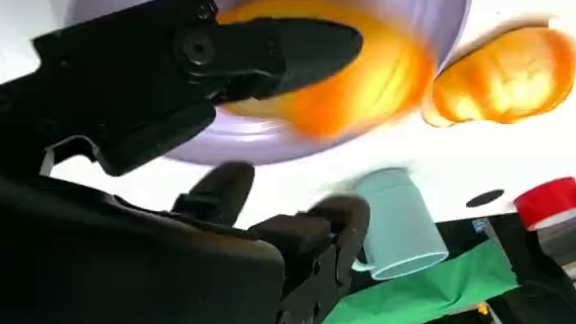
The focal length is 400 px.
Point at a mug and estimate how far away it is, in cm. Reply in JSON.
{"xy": [404, 241], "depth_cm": 38.0}
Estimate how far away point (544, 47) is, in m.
0.25
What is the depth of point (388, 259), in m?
0.38
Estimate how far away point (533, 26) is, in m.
0.27
